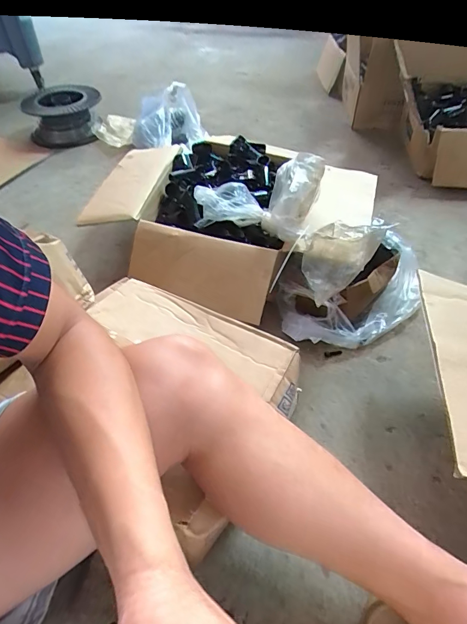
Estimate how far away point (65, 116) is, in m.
1.281
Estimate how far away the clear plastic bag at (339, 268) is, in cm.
66.0
